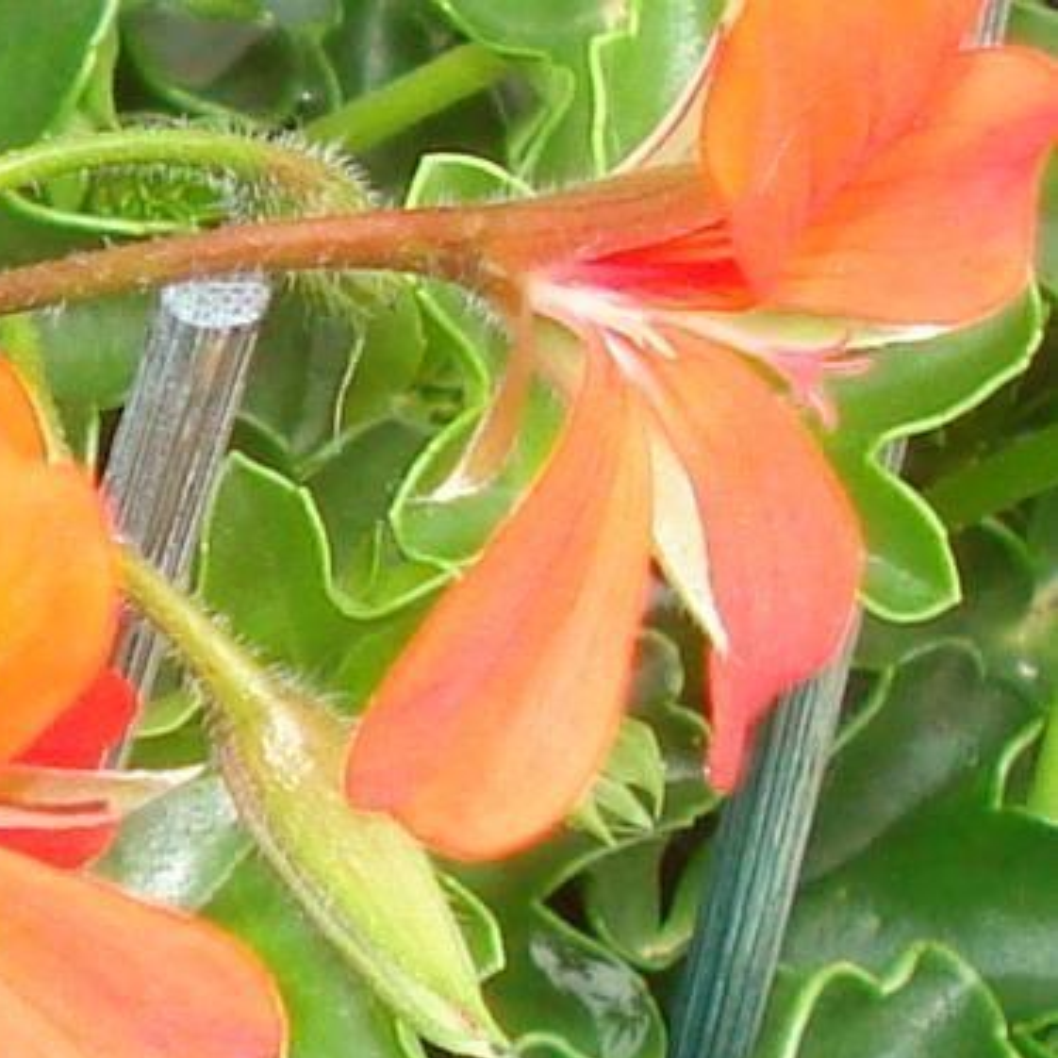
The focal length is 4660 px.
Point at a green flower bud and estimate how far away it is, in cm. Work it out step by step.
Location: (329, 833)
Edge pixels: (125, 555), (482, 1053)
Size in the image = √((482 - 125)² + (1053 - 555)²) = 613 px
Actual size ≈ 2.6 cm
Depth = focal length × actual size / size in the image = 4660 × 2.6 / 613 = 19.8 cm
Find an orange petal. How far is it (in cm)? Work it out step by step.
Location: (524, 652)
Edge pixels: (434, 844), (632, 397)
Size in the image = √((632 - 434)² + (844 - 397)²) = 489 px
Actual size ≈ 1.9 cm
Depth = focal length × actual size / size in the image = 4660 × 1.9 / 489 = 18.1 cm
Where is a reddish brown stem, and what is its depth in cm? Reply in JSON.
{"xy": [289, 244], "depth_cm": 19.5}
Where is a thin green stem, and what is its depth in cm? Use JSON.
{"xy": [131, 154], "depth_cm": 20.6}
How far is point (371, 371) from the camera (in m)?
0.268
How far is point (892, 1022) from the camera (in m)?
0.249
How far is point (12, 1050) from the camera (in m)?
0.185
